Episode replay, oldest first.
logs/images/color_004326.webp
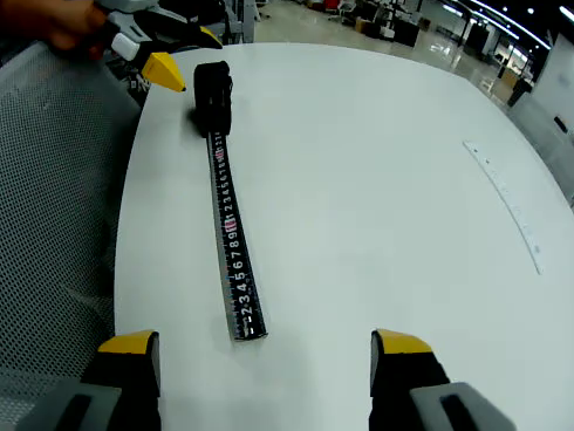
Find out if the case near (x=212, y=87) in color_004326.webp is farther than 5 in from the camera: Yes
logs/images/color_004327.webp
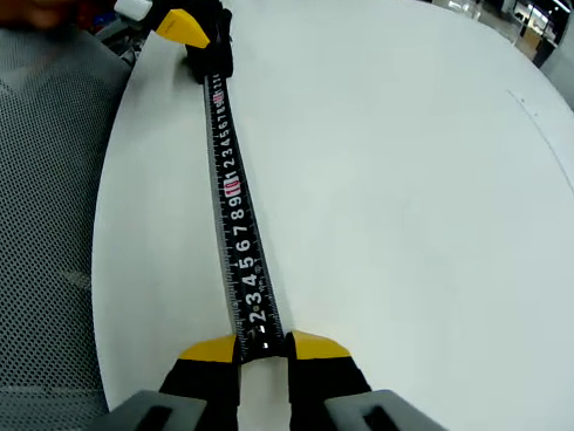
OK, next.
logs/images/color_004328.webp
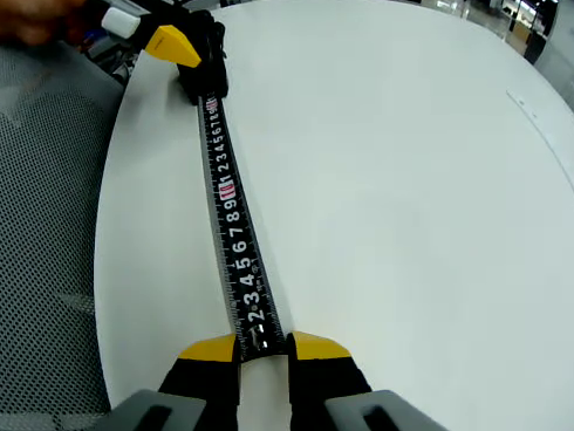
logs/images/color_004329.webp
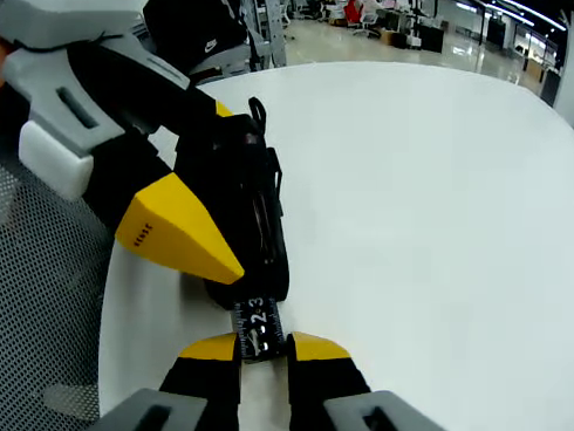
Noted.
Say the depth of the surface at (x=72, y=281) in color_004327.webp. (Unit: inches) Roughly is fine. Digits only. 5
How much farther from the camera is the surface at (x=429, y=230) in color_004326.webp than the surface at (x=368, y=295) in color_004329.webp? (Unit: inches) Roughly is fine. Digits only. 5
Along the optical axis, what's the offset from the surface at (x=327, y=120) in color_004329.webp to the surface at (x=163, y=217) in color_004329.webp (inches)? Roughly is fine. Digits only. -8
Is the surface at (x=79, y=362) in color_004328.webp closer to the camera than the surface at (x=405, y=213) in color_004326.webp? Yes
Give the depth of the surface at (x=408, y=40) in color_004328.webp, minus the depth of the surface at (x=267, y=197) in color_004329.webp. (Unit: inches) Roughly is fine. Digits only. 8
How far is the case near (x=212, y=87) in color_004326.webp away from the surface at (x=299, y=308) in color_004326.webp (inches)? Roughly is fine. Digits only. 10
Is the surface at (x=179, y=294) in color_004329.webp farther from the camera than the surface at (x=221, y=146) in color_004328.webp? No
